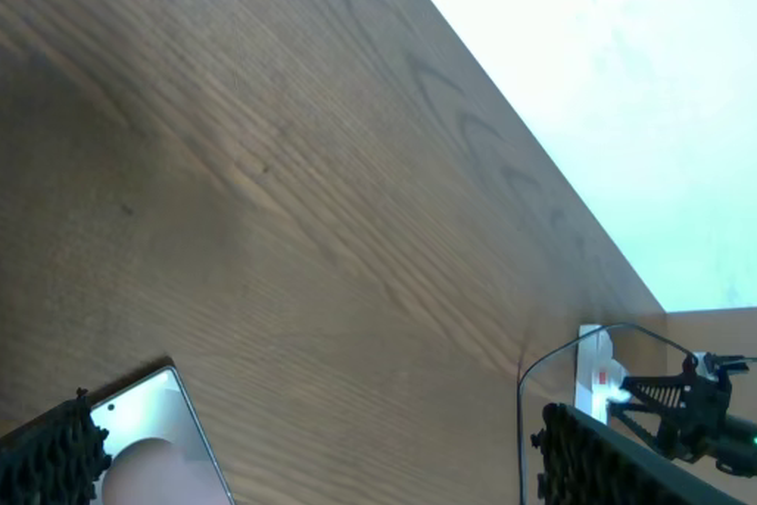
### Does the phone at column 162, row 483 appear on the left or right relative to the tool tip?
left

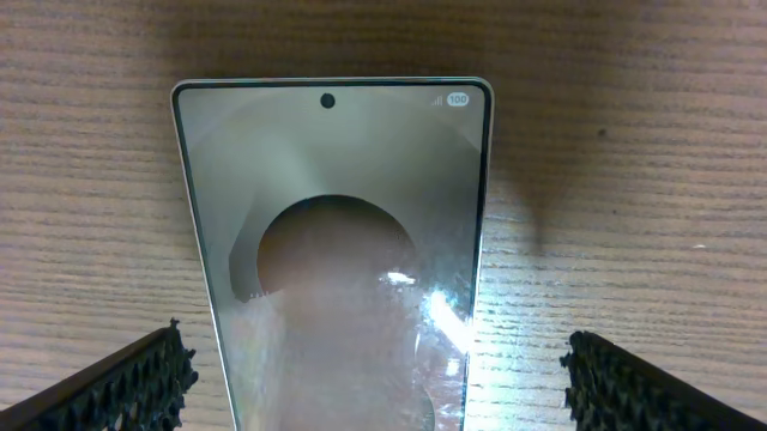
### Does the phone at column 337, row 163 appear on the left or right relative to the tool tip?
left

